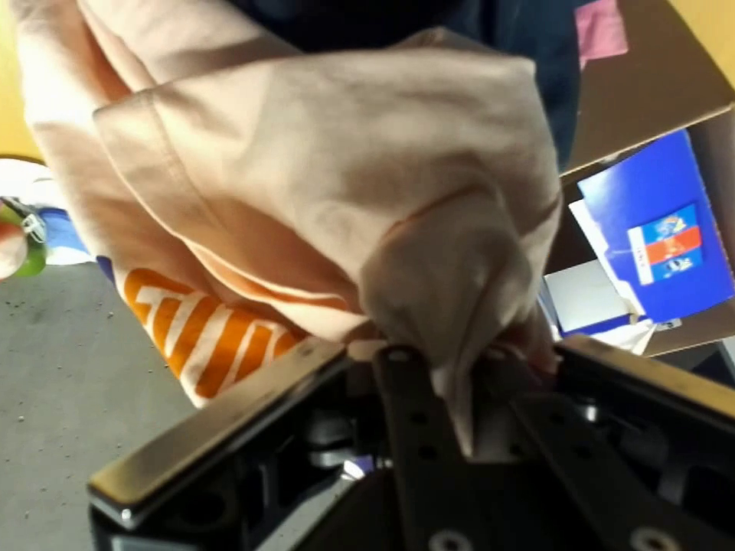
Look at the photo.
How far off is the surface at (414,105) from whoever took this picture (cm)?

15.4 cm.

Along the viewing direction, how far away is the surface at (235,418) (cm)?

10.2 cm.

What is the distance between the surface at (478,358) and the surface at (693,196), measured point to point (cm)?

39.5 cm.

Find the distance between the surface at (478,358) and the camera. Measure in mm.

140 mm.

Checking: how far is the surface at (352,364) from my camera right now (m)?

0.126 m.

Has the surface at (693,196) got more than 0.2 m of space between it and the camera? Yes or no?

Yes.

